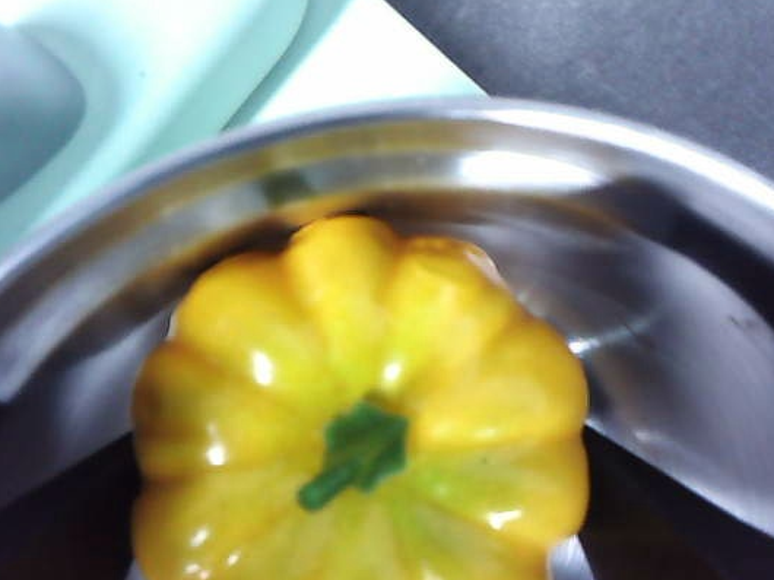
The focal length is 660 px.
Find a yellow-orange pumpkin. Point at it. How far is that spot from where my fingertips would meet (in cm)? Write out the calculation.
Where the fingertips would meet: pixel (363, 445), depth ≈ 12.3 cm
Yellow-orange pumpkin: pixel (359, 434), depth ≈ 8.9 cm
Forward = object depth - fingertip depth = 8.9 - 12.3 = -3.4 cm
Right of the fingertips ≈ -0.1 cm
Down from the fingertips ≈ -1.0 cm
Total distance = √(forward² + right² + down²) = √((-3.4)² + (-0.1)² + (-1.0)²) = 3.5 cm
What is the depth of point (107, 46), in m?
0.120
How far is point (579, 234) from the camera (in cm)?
11.0
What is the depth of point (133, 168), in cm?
12.4
